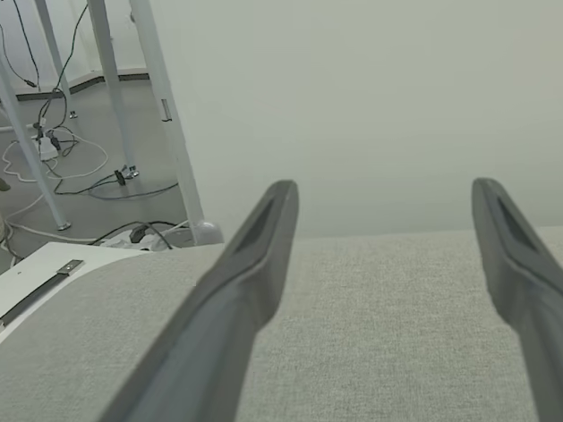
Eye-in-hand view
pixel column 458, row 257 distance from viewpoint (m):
0.39
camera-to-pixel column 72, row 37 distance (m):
2.82
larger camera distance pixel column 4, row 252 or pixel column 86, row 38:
pixel column 86, row 38
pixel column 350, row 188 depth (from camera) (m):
0.68
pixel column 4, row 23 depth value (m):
2.36
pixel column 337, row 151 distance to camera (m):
0.65
